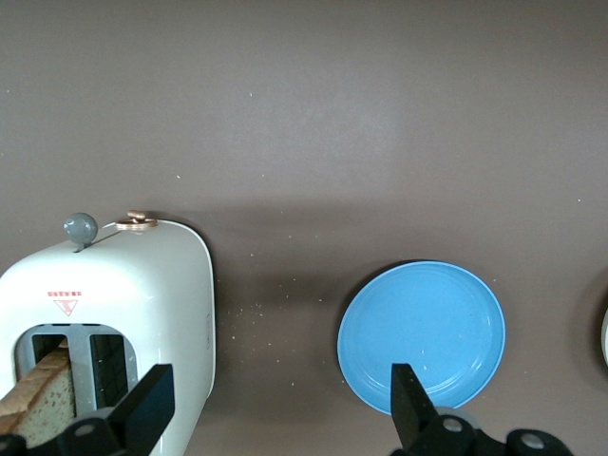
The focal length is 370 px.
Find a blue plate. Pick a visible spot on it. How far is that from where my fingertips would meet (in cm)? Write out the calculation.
Where the fingertips would meet: pixel (283, 371), depth: about 16.4 cm
Blue plate: pixel (425, 313), depth: about 44.2 cm
Forward = object depth - fingertip depth = 44.2 - 16.4 = 27.8 cm
Right of the fingertips: about 15.2 cm
Down from the fingertips: about 3.7 cm
Total distance = sqrt(forward^2 + right^2 + down^2) = sqrt(27.8^2 + 15.2^2 + 3.7^2) = 31.9 cm
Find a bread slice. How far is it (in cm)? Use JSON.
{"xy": [39, 408], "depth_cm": 24.5}
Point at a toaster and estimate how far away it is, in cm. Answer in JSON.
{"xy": [125, 292], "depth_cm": 26.6}
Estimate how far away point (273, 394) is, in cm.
46.0
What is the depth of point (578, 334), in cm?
46.0
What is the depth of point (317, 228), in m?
0.425
